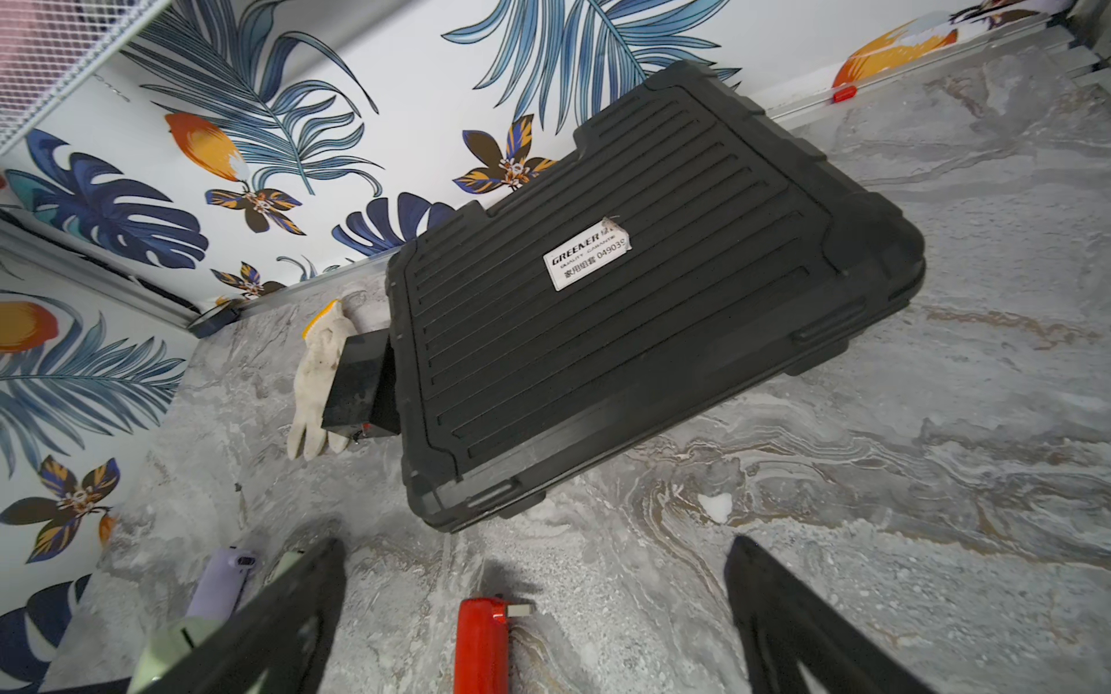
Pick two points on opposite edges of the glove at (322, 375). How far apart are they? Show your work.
Physical size ≈ 19.9 cm
Edges: (316, 456), (328, 305)
Apparent size = sqrt((328 - 316)^2 + (456 - 305)^2) = 151 px
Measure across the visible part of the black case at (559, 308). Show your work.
Physical size ≈ 35.5 cm
Edges: (396, 391), (835, 169)
Apparent size = sqrt((835 - 396)^2 + (391 - 169)^2) = 492 px
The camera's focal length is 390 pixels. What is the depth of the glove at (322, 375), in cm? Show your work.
Depth = focal length * physical size / apparent size = 390 * 19.9 / 151 = 51.4 cm
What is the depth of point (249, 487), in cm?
47.6
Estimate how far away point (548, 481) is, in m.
0.27
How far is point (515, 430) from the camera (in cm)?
26.8
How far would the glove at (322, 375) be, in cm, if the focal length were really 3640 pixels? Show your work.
Depth = focal length * physical size / apparent size = 3640 * 19.9 / 151 = 479.7 cm
